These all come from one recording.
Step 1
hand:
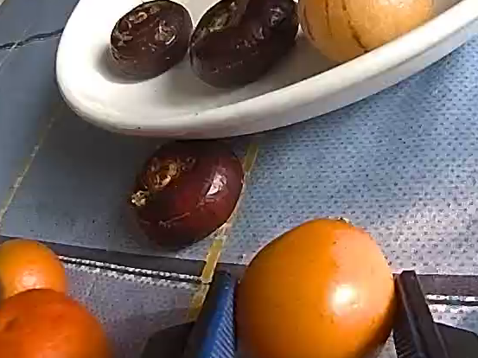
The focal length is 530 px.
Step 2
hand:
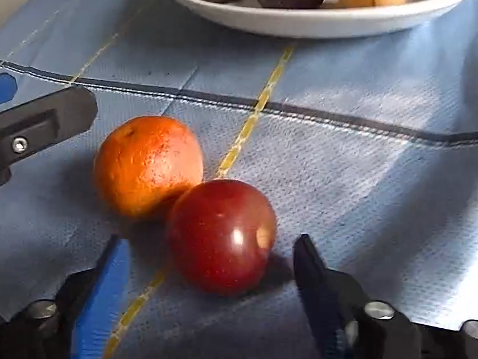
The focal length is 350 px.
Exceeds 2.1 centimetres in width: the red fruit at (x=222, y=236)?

Yes

